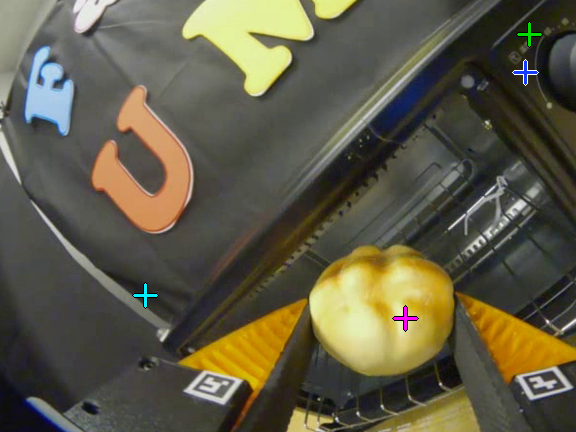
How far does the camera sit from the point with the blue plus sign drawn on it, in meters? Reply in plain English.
Close to 0.070 m.
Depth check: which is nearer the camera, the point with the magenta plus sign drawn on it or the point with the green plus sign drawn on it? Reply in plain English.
That's the point with the green plus sign drawn on it.
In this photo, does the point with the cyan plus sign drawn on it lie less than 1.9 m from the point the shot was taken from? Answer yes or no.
Yes.
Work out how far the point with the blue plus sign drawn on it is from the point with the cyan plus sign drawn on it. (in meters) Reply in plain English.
Just about 0.926 m.
